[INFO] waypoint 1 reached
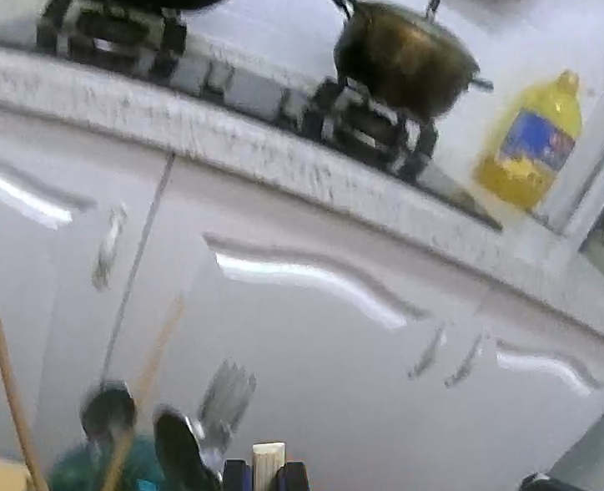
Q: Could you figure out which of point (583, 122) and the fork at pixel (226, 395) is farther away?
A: point (583, 122)
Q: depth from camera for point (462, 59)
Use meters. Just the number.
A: 0.756
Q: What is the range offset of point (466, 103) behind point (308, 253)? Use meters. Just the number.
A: 0.527
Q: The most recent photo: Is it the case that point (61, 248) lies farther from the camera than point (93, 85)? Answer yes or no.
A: yes
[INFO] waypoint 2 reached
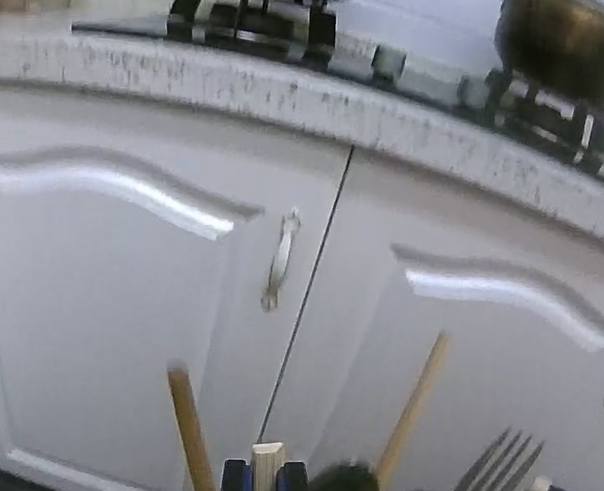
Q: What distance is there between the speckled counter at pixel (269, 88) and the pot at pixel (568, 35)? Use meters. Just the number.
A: 0.454
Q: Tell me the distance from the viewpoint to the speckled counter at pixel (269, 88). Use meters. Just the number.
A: 0.420
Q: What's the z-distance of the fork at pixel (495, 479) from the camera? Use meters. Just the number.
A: 0.181
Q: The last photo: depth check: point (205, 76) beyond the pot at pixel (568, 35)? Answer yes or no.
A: no
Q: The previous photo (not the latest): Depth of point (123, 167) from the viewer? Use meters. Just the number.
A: 0.530
